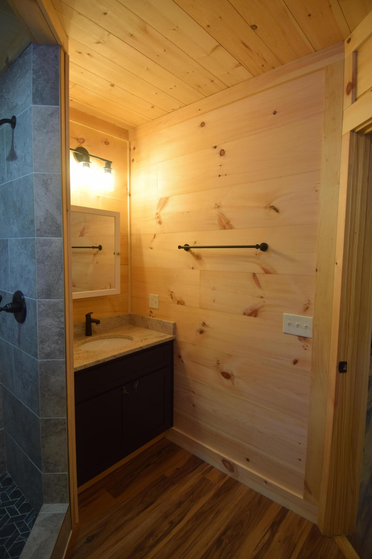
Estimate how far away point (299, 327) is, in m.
1.555
